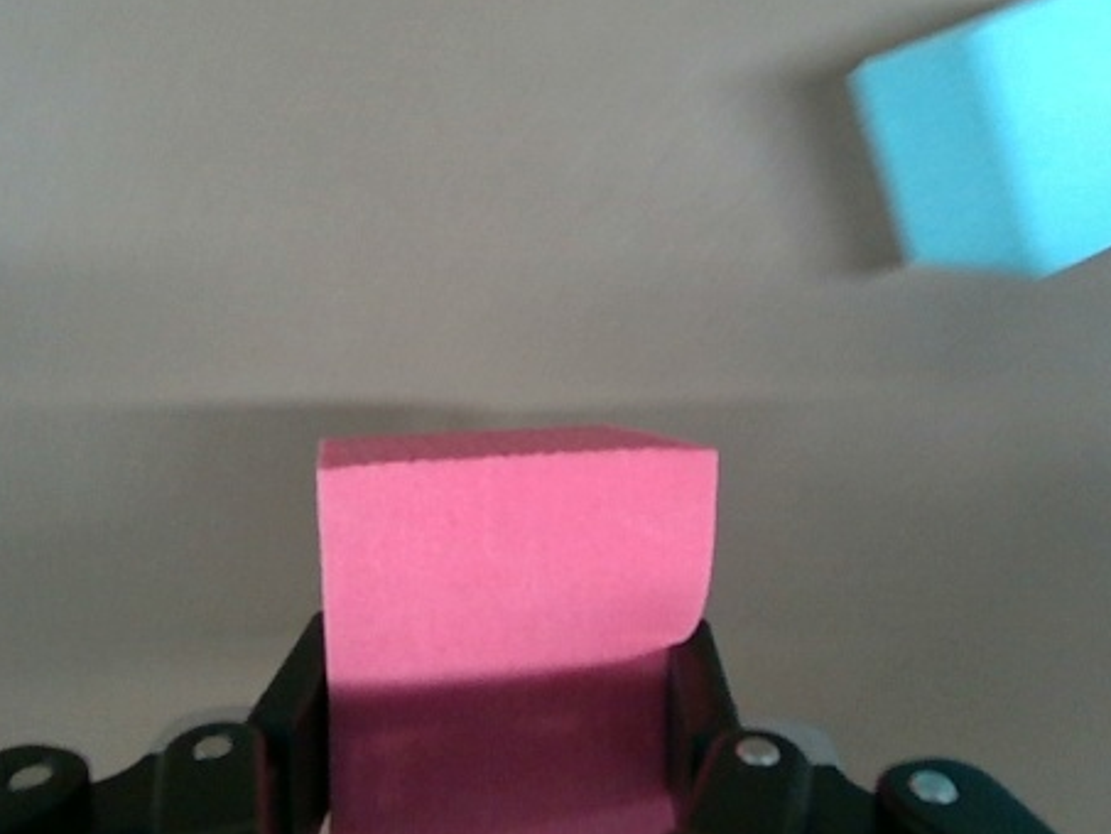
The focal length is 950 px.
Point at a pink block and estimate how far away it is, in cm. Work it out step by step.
Position in the image: (516, 575)
Edge pixels: (329, 664), (663, 653)
Apparent size = sqrt((663 - 329)^2 + (664 - 653)^2) = 334 px
Real size: about 4.9 cm
Depth = focal length * real size / apparent size = 950 * 4.9 / 334 = 13.9 cm
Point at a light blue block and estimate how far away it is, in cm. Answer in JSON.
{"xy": [1077, 116], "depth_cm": 20.8}
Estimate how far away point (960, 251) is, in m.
0.247
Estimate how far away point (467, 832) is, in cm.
14.2
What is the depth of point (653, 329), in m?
0.257
